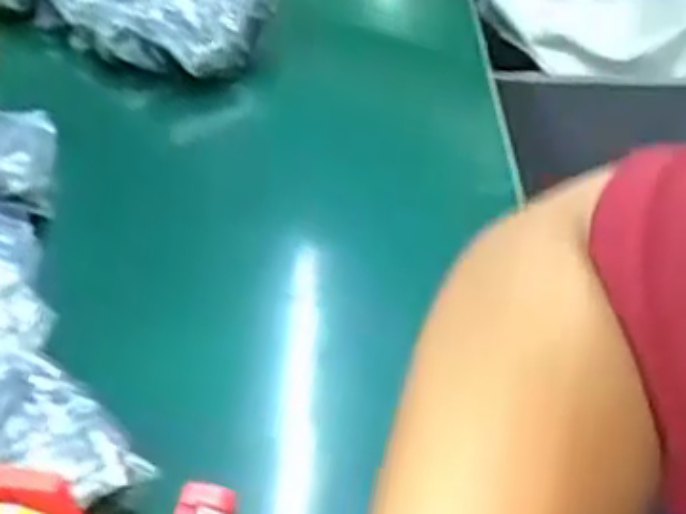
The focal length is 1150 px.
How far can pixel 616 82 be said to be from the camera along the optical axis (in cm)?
101.3

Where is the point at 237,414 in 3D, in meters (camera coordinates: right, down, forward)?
(-0.170, 0.254, 1.849)

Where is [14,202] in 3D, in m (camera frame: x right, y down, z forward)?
(-0.181, -0.030, 0.641)

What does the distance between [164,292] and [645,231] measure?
139.7cm

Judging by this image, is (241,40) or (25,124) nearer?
(25,124)

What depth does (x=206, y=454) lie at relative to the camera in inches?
75.43

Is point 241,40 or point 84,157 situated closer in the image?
point 241,40

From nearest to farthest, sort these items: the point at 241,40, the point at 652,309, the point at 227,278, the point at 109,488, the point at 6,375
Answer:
the point at 652,309
the point at 109,488
the point at 6,375
the point at 241,40
the point at 227,278

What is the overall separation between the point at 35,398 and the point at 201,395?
1384 mm

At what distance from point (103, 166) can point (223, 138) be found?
184mm

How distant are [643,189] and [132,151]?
3.833ft

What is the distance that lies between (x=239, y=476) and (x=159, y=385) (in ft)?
0.847

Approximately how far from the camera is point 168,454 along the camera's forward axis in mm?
1876

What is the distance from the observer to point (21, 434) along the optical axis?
0.468 meters

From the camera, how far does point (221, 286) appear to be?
1.639 meters

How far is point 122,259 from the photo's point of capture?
1622 mm

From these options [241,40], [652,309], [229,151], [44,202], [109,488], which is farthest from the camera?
[229,151]

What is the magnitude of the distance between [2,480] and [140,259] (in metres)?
1.248

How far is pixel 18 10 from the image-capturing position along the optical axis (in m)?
0.937

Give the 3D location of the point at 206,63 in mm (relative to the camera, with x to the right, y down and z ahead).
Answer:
(-94, -134, 811)

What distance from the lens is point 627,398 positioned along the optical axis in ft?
1.020

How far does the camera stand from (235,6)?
84.3 cm

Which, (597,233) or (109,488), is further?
(109,488)
